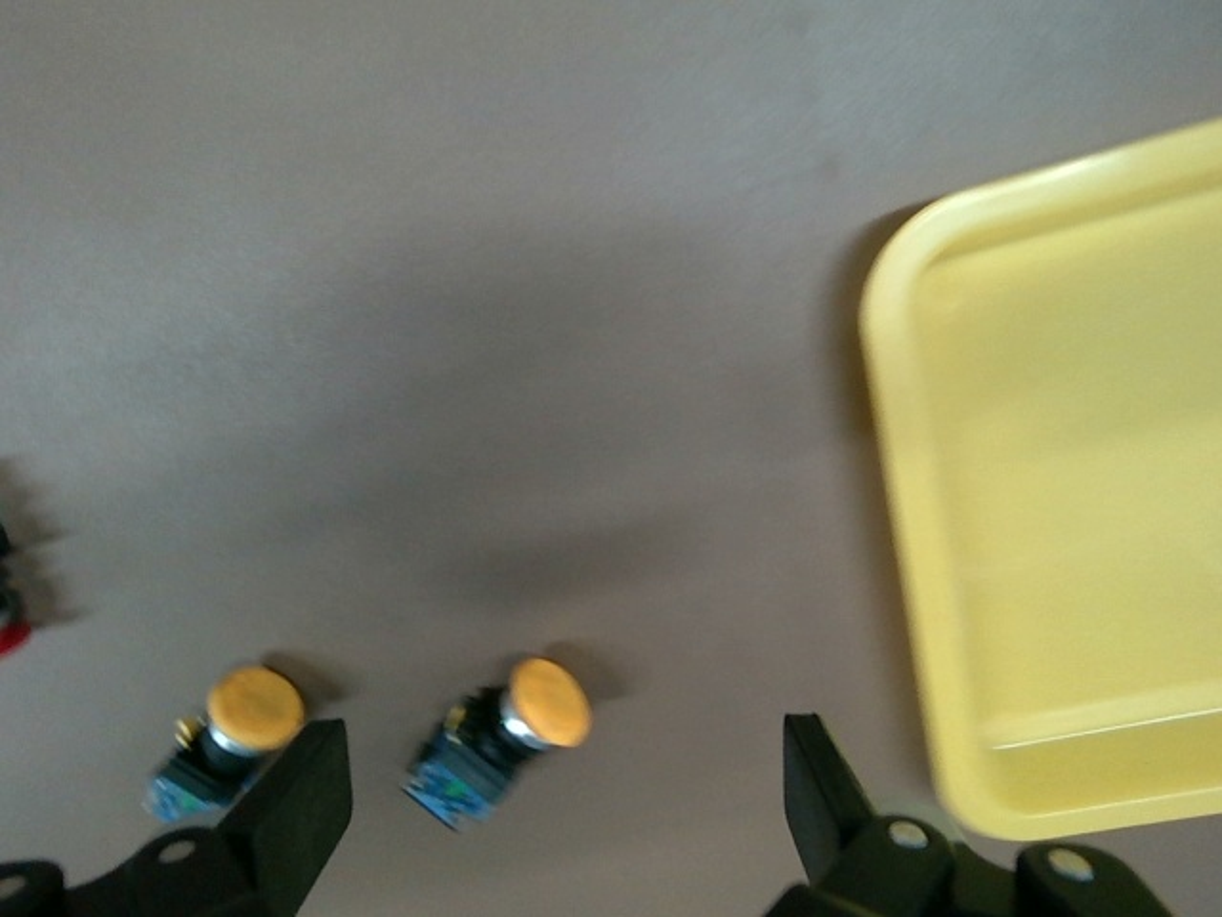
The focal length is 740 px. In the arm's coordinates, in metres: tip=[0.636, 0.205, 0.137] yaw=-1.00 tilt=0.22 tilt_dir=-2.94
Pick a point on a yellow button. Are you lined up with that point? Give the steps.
Yellow button: at (256, 705)
Going straight down, the gripper lands at: (611, 502)
Gap right in the picture ≈ -0.151 m
Gap up in the picture ≈ -0.087 m
Picture right, in the arm's axes = (cos(yaw), sin(yaw)) = (cos(-1.00), sin(-1.00)) = (0.540, -0.841)
Picture up, in the arm's axes = (-sin(yaw), cos(yaw)) = (0.841, 0.540)
Move = gap right * picture right + gap up * picture up = -0.151 * (0.540, -0.841) + (-0.087) * (0.841, 0.540) = (-0.155, 0.080) m
New position = tip + move = (0.636, 0.205) + (-0.155, 0.080) = (0.481, 0.285) m
Length of the move = sqrt((-0.155)^2 + 0.080^2) = 0.174 m
Lined up (within 0.02 m)? 0.174 >= 0.02, so no
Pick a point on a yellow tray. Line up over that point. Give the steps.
Yellow tray: at (1041, 316)
Going straight down, the gripper lands at: (611, 502)
Gap right in the picture ≈ 0.154 m
Gap up in the picture ≈ 0.075 m
Picture right, in the arm's axes = (cos(yaw), sin(yaw)) = (cos(-1.00), sin(-1.00)) = (0.540, -0.841)
Picture up, in the arm's axes = (-sin(yaw), cos(yaw)) = (0.841, 0.540)
Move = gap right * picture right + gap up * picture up = 0.154 * (0.540, -0.841) + 0.075 * (0.841, 0.540) = (0.146, -0.089) m
New position = tip + move = (0.636, 0.205) + (0.146, -0.089) = (0.782, 0.116) m
Length of the move = sqrt(0.146^2 + (-0.089)^2) = 0.171 m
Already lined up (within 0.02 m)? 0.171 >= 0.02, so no
